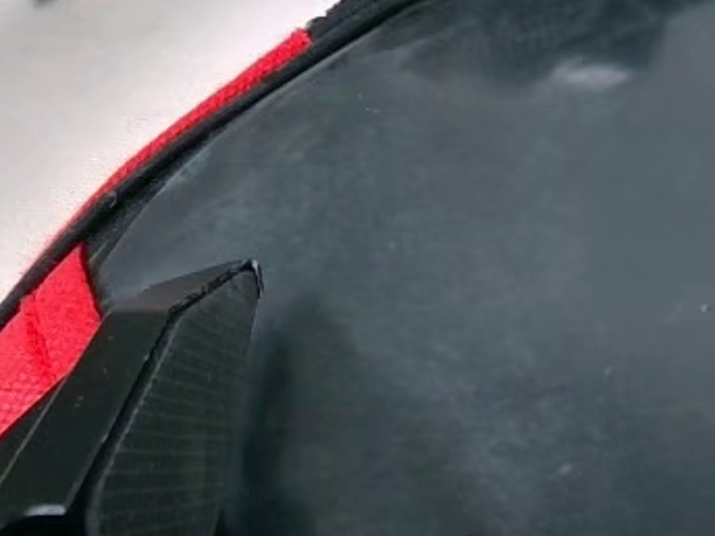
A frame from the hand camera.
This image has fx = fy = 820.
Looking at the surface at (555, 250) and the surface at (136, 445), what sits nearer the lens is the surface at (136, 445).
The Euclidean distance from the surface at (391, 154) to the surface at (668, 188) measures 0.041 m.
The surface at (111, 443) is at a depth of 0.067 m.
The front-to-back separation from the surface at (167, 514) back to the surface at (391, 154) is 0.047 m.
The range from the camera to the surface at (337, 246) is 0.115 m.
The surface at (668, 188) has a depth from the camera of 0.114 m.
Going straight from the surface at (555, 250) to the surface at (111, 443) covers 0.066 m.
